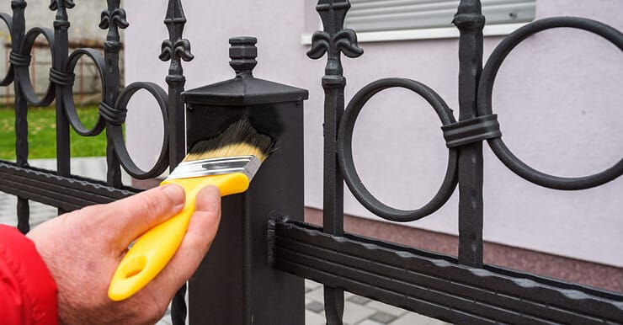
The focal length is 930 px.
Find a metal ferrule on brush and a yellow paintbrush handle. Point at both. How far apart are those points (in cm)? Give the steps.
Metal ferrule on brush: pixel (216, 167), depth ≈ 76.9 cm
Yellow paintbrush handle: pixel (165, 237), depth ≈ 68.5 cm
Offset in the image plane ≈ 5.8 cm
Depth offset = 76.9 − 68.5 = 8.4 cm
Straight-line distance = √(offset in the image plane² + depth offset²) = √(5.8² + 8.4²) = 10.2 cm
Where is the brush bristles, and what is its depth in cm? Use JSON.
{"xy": [233, 144], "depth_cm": 79.7}
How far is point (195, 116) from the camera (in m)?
0.852
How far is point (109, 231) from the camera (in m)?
0.677
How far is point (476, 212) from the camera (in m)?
0.718
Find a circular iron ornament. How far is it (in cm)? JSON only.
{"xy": [349, 162], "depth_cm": 79.5}
